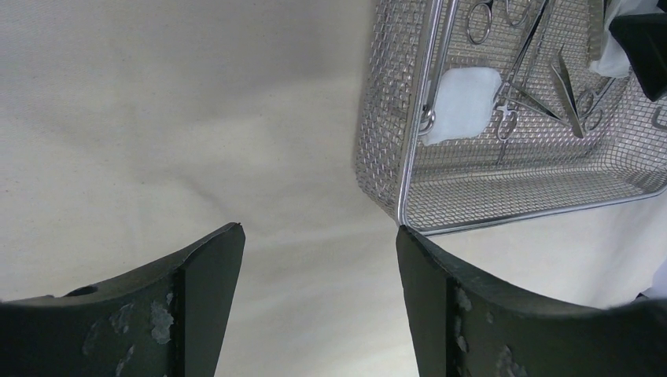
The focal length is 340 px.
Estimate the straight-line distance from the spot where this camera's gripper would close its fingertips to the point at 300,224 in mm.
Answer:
108

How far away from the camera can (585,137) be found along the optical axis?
1.184 ft

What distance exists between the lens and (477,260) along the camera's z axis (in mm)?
378

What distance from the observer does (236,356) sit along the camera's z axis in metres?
0.284

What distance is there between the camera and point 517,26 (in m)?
0.264

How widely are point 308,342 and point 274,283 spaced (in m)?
0.086

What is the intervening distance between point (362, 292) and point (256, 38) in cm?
23.3

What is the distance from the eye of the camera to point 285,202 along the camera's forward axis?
24.2cm

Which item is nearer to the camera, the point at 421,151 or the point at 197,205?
the point at 197,205

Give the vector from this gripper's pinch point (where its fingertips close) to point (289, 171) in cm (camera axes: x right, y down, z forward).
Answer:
(-2.4, -3.1, 8.4)

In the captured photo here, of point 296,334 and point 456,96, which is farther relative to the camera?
point 296,334

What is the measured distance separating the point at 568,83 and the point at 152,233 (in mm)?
371

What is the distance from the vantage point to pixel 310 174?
0.241 m

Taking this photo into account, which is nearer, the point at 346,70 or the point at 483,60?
the point at 346,70

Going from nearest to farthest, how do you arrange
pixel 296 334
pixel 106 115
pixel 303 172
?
pixel 106 115, pixel 303 172, pixel 296 334

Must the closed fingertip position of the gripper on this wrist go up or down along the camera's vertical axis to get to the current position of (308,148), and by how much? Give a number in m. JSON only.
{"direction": "up", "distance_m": 0.047}

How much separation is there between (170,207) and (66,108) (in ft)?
0.242

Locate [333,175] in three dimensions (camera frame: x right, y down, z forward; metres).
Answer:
(0.000, -0.011, 0.250)

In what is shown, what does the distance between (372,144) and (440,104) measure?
0.068 meters

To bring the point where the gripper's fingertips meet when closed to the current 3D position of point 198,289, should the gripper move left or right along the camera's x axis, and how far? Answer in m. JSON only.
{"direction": "left", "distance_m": 0.033}

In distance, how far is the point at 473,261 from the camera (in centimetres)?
37.5

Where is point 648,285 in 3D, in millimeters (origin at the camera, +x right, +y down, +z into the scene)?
(627, 188, 666)

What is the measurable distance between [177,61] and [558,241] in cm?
47.8

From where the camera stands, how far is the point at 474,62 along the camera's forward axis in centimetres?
25.9

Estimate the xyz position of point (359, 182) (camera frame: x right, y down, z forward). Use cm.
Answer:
(2.0, -0.6, 25.0)

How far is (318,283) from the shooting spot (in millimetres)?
289

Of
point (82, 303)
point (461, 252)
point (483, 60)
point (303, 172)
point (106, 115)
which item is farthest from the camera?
point (461, 252)
